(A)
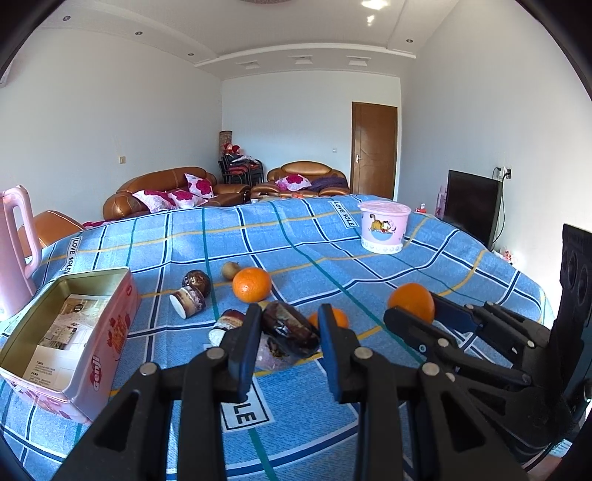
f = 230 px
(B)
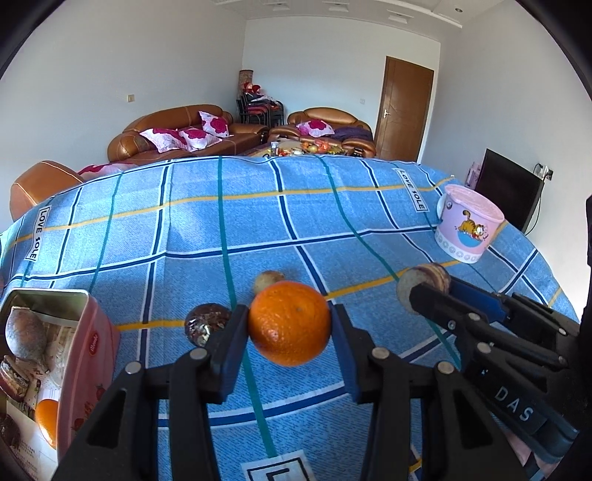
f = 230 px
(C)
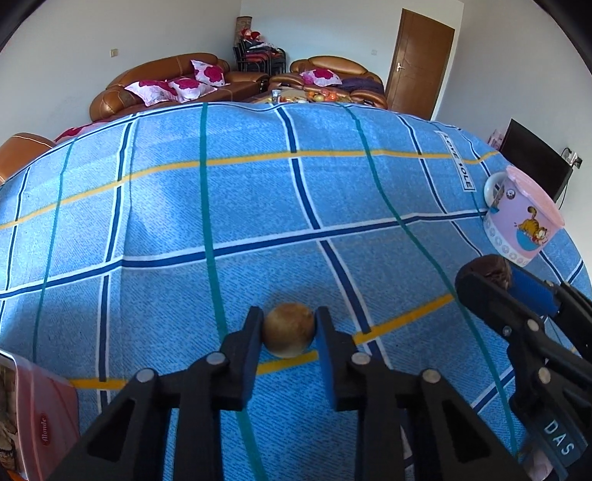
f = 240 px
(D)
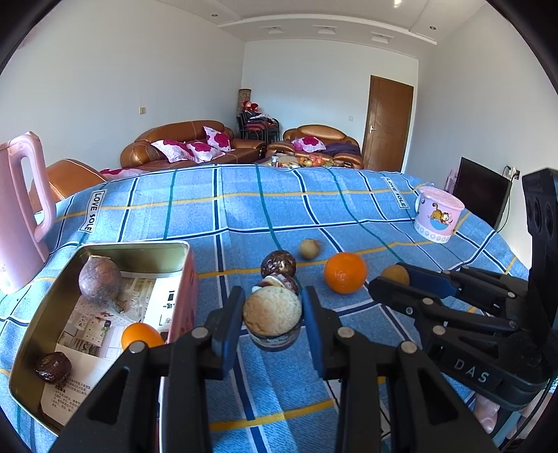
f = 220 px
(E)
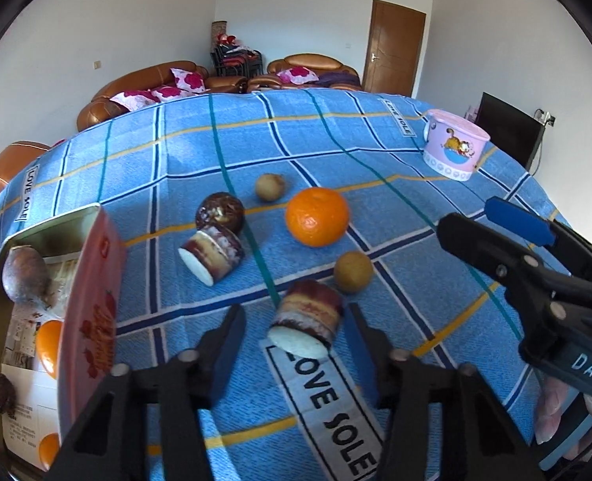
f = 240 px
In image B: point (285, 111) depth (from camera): 3.56 m
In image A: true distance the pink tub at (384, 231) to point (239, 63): 4.35 m
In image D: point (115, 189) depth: 0.31 m
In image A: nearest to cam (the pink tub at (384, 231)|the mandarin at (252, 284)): The mandarin
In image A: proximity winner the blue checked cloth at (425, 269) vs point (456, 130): The blue checked cloth at (425, 269)
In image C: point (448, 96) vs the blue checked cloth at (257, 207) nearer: The blue checked cloth at (257, 207)
